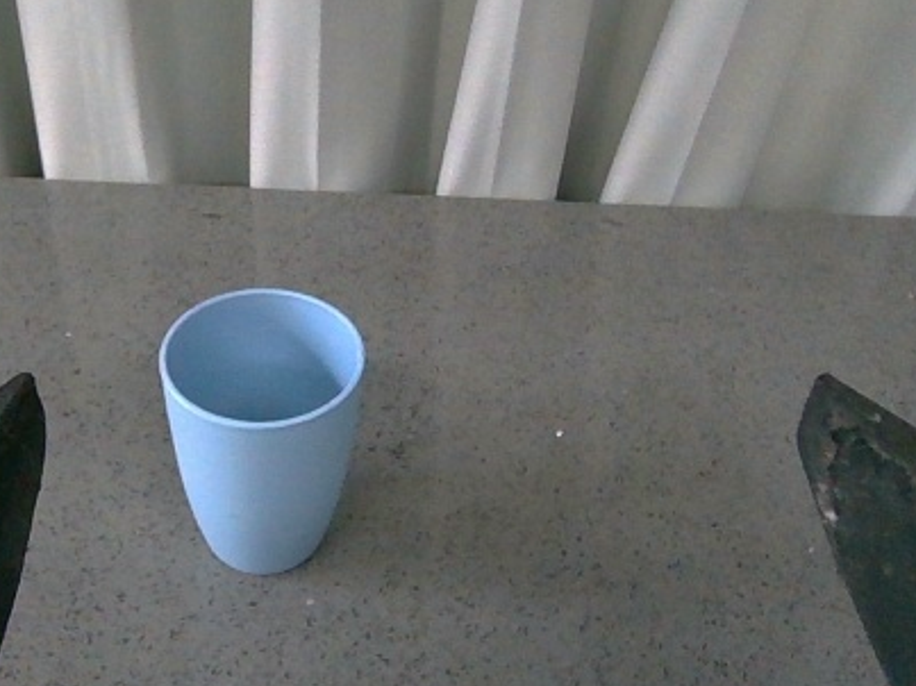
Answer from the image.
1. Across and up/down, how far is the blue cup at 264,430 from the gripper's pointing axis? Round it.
Go 3 cm to the left and 15 cm down.
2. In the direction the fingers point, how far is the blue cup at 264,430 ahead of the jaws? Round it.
Something like 15 cm.
